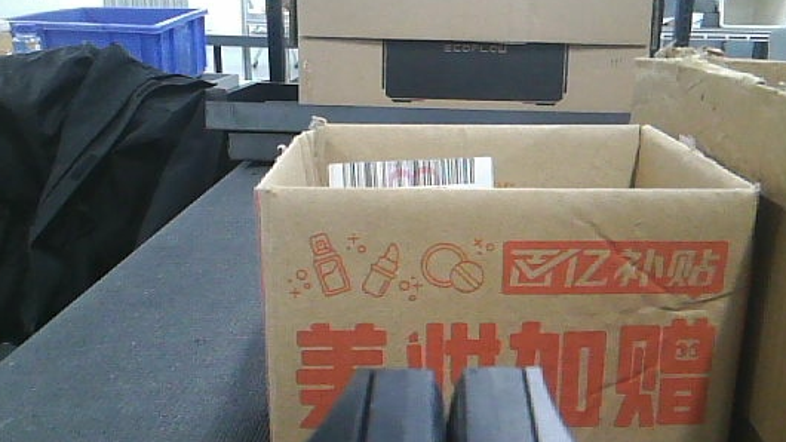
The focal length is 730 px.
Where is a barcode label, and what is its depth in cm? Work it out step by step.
Location: (472, 172)
Opposite edges: (329, 172), (491, 172)
Span in pixels = 491 - 329 = 162 px
Real span ≈ 9.2 cm
Depth = focal length · real span / span in pixels = 730 · 9.2 / 162 = 41.5 cm
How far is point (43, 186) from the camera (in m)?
0.987
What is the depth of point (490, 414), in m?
0.089
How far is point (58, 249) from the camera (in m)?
0.998
